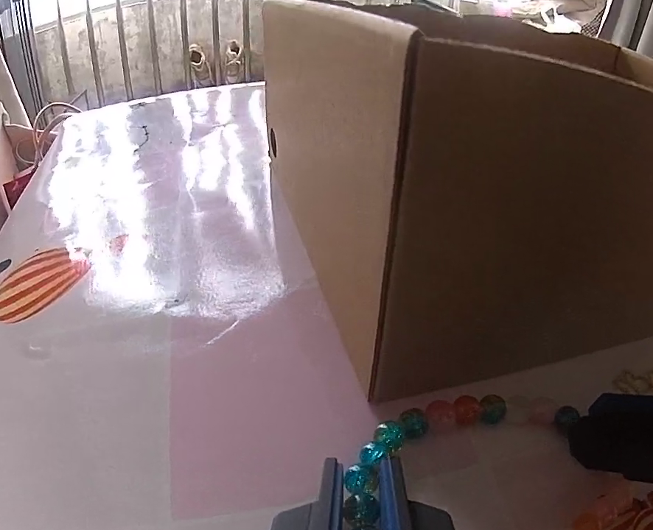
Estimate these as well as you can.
Does the point at column 245, row 177 lie farther from the camera than the point at column 295, row 444? (yes/no)
Yes

Give me the depth of the point at column 32, row 359.
Around 0.177 m

From this vantage point, how far off is the point at column 229, row 333?
Around 0.188 m

Next: the point at column 205, row 327 or the point at column 261, row 440, which is closer to the camera?
The point at column 261, row 440

Report the depth value at the point at column 423, row 107.
Around 0.092 m

Find the real distance, not the image one, between the point at column 229, row 333 and the point at column 295, row 444.
Around 0.062 m

How much distance lies between the point at column 261, row 440 and the point at column 245, row 177, point to point?
Around 0.204 m

